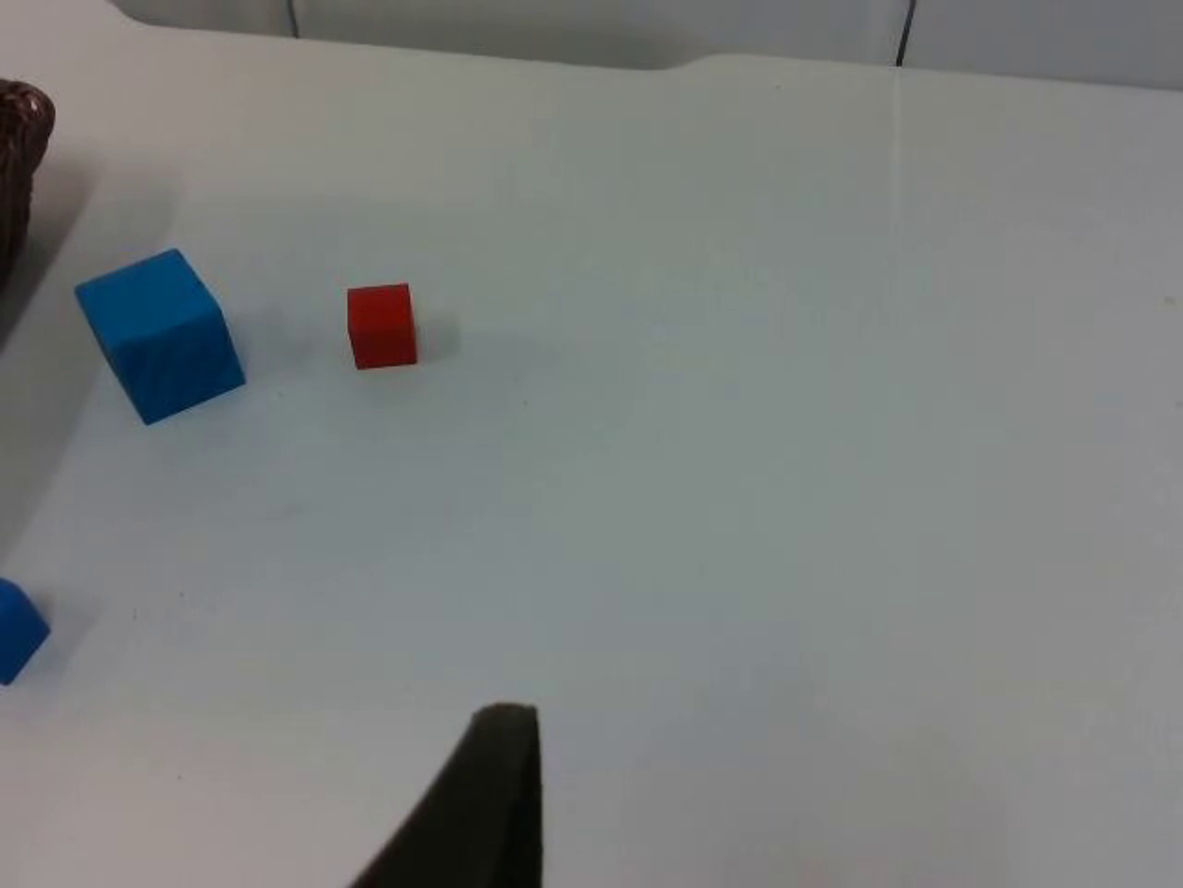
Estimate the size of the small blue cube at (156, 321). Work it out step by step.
Actual span ≈ 6.6 cm
Edge pixels: (133, 266), (191, 403)
Span in pixels = sqrt((191 - 133)^2 + (403 - 266)^2) = 149 px
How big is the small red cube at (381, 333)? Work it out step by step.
Actual span ≈ 3.7 cm
Edge pixels: (377, 288), (385, 365)
Span in pixels = sqrt((385 - 377)^2 + (365 - 288)^2) = 77 px
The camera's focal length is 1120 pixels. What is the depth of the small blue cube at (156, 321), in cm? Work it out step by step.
Depth = focal length * actual span / span in pixels = 1120 * 6.6 / 149 = 49.6 cm
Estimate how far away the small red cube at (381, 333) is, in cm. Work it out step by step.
Depth = focal length * actual span / span in pixels = 1120 * 3.7 / 77 = 53.8 cm
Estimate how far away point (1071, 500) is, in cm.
50.3
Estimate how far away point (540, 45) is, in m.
0.76
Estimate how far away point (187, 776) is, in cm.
41.4
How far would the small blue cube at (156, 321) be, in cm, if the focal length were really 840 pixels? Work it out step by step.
Depth = focal length * actual span / span in pixels = 840 * 6.6 / 149 = 37.2 cm
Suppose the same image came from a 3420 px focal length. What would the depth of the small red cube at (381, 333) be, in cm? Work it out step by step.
Depth = focal length * actual span / span in pixels = 3420 * 3.7 / 77 = 164.3 cm
